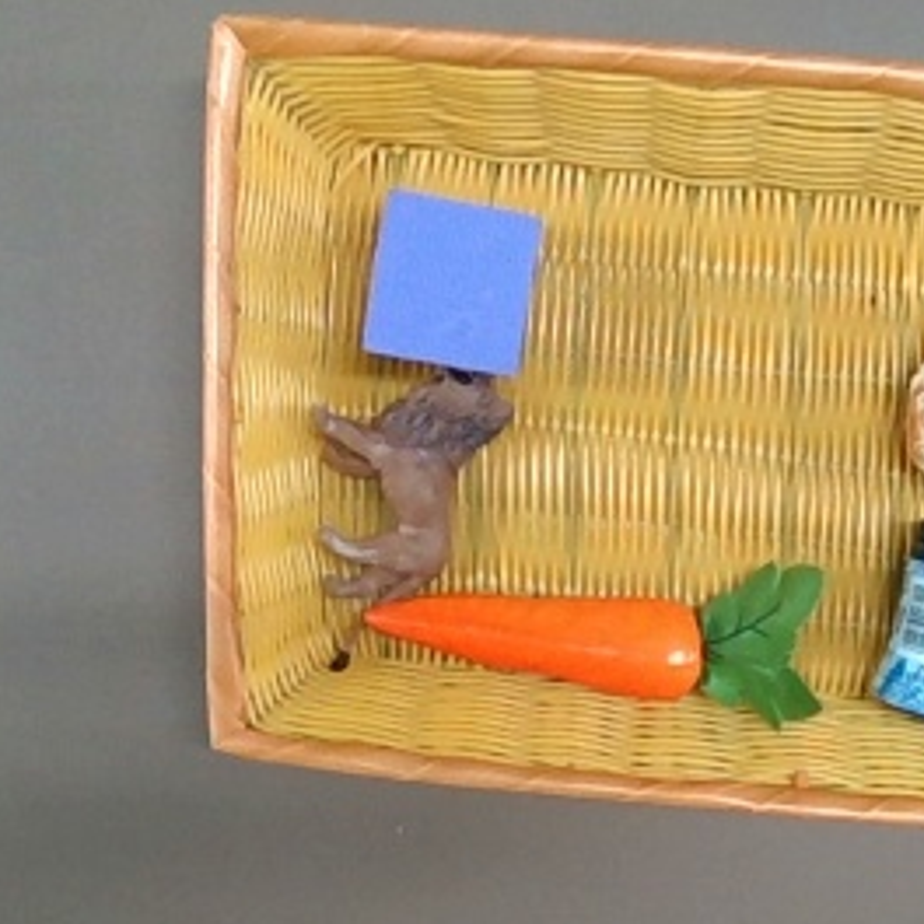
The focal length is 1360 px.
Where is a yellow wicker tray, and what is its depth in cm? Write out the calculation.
Pixel: (768, 222)
Edge pixels: (684, 798), (738, 55)
Apparent size = sqrt((738 - 684)^2 + (798 - 55)^2) = 745 px
True size: about 28.3 cm
Depth = focal length * true size / apparent size = 1360 * 28.3 / 745 = 51.7 cm
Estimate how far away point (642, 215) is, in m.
0.565
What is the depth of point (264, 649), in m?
0.544
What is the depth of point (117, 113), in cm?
56.8
